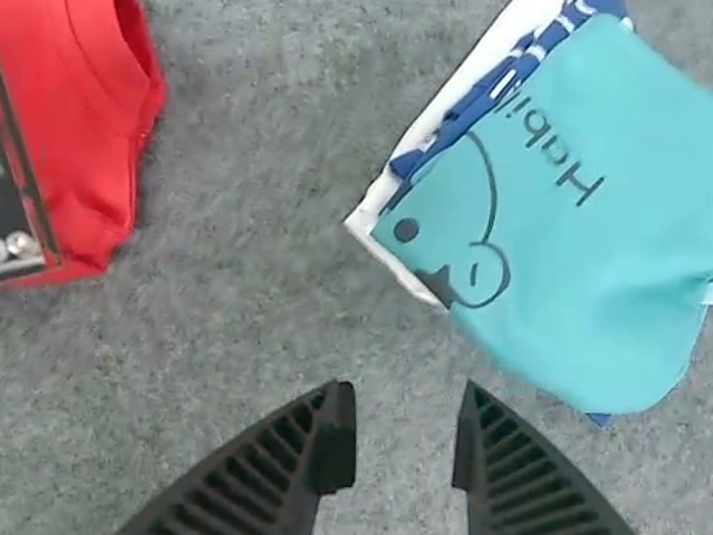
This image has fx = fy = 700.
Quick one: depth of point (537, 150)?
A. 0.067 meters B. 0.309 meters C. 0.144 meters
B
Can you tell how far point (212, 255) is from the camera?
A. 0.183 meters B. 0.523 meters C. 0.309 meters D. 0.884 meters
C
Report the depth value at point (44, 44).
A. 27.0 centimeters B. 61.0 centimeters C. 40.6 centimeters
A
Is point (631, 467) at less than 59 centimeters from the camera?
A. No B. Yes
B
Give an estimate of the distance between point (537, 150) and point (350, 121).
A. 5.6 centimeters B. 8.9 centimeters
B
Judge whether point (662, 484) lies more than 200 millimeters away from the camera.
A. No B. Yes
B
